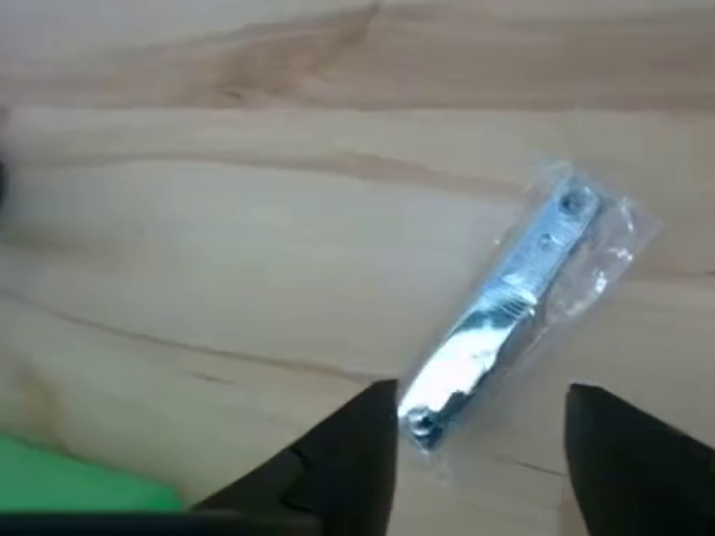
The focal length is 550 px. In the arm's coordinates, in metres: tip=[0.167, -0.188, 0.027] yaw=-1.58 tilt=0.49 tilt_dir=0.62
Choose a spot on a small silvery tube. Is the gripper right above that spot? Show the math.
Small silvery tube: at (507, 311)
Spot straight below the gripper: (516, 379)
Gap right in the picture ≈ -0.001 m
Gap up in the picture ≈ 0.019 m
Picture right, in the arm's axes = (cos(yaw), sin(yaw)) = (cos(-1.58), sin(-1.58)) = (-0.009, -1.000)
Picture up, in the arm's axes = (-sin(yaw), cos(yaw)) = (1.000, -0.009)
Move = gap right · picture right + gap up · picture up = -0.001 · (-0.009, -1.000) + 0.019 · (1.000, -0.009) = (0.019, 0.001) m
New position = tip + move = (0.167, -0.188) + (0.019, 0.001) = (0.186, -0.187) m
Distance to move = √(0.019² + 0.001²) = 0.019 m
Lined up (within 0.02 m)? 0.019 < 0.02, so yes
